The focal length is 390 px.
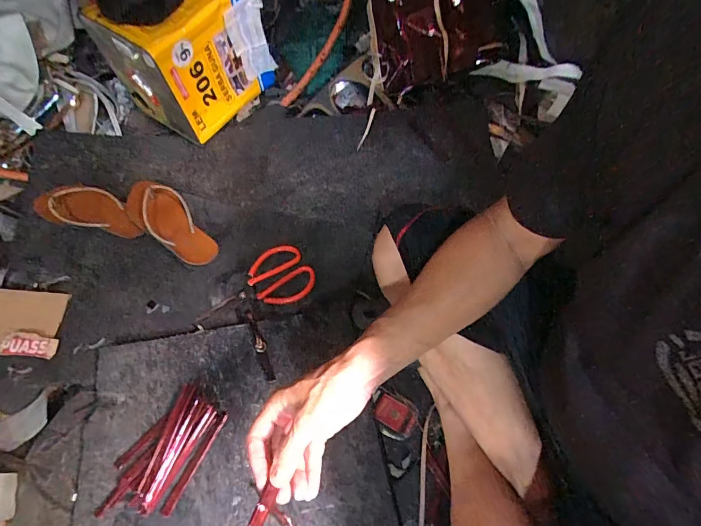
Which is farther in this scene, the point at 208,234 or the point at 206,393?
the point at 208,234

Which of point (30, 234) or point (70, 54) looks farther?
point (70, 54)

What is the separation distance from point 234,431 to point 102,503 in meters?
0.188

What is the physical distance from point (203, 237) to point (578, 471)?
2.188ft

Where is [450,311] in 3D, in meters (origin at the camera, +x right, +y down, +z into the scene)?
(0.107, 0.052, 0.413)

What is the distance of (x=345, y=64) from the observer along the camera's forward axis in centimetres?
94.5

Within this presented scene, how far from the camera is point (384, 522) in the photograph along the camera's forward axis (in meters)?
0.484

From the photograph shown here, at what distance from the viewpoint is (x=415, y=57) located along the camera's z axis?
0.951 metres

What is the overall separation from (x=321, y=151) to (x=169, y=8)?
47.3 centimetres

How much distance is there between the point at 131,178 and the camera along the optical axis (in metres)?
0.833

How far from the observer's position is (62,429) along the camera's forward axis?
583mm

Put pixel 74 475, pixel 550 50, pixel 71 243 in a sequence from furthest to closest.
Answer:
pixel 550 50 → pixel 71 243 → pixel 74 475

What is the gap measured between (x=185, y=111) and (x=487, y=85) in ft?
2.127

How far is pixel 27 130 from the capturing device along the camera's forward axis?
826 millimetres

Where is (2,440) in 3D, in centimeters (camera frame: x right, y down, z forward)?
(-55.2, 28.2, 59.8)

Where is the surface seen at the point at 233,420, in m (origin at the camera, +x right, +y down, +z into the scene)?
(-0.169, 0.229, 0.552)

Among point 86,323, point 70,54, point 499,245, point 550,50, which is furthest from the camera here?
point 550,50

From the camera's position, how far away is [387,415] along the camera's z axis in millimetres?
570

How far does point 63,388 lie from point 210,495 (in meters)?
0.320

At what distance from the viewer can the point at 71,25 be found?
91.3 cm

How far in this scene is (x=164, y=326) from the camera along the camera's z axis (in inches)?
26.25

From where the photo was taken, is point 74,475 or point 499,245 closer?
point 499,245

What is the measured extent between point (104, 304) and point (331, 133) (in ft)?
1.887
